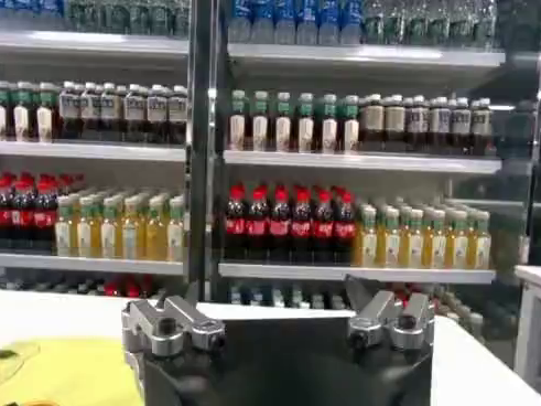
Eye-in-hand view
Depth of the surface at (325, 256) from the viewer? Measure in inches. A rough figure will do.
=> Maybe 47 in.
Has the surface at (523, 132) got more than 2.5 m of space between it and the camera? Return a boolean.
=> False
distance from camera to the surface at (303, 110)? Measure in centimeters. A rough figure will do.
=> Its depth is about 121 cm.
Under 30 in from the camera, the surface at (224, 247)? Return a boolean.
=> False
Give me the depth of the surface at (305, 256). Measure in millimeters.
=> The camera is 1201 mm from the surface at (305, 256).
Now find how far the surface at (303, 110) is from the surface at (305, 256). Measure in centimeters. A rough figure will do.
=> I get 48 cm.
